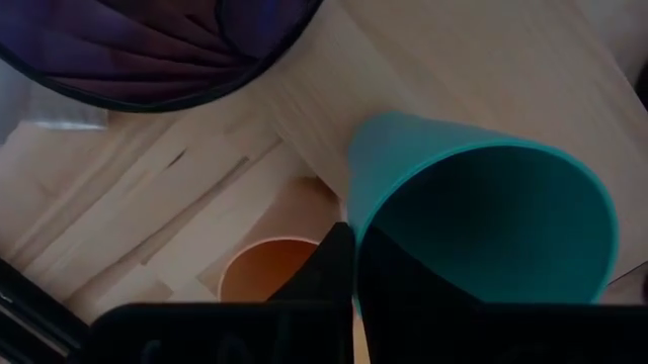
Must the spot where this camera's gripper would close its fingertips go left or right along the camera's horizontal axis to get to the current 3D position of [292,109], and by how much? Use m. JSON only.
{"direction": "left", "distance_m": 0.034}

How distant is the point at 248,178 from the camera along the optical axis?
11.65 inches

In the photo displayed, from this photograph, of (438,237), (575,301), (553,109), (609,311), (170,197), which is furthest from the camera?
(170,197)

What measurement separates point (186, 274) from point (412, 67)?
0.923 ft

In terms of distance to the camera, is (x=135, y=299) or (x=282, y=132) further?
(x=135, y=299)

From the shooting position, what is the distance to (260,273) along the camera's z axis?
207 mm

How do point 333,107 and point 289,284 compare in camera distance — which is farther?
point 333,107

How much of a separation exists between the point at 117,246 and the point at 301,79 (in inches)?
9.66

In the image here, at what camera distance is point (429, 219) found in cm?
18.3

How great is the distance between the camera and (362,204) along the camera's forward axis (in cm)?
10.3

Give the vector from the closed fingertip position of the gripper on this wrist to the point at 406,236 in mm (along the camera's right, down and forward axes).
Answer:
(33, 9, 68)

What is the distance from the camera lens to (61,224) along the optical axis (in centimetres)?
31.0

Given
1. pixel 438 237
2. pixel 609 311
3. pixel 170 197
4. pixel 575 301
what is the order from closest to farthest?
pixel 609 311
pixel 575 301
pixel 438 237
pixel 170 197

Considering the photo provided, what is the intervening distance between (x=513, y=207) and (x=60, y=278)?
407 millimetres

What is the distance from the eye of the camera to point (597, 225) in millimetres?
104

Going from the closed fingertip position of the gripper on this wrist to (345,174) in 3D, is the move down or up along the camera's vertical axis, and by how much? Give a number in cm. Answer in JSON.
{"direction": "up", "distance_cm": 2.7}

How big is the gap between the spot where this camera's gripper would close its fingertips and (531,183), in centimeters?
7.4

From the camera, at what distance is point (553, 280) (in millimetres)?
116

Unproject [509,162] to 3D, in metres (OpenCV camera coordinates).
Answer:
(0.076, -0.009, 0.135)

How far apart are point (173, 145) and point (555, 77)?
0.992ft

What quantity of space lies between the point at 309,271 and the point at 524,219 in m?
0.11

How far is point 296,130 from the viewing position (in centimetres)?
23.9

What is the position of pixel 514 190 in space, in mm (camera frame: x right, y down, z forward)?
(80, 2, 137)

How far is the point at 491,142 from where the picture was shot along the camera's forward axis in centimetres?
9.3

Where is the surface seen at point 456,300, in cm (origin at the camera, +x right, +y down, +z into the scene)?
(2.3, 2.1, 5.8)

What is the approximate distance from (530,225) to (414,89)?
0.429ft

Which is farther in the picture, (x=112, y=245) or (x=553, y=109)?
(x=112, y=245)
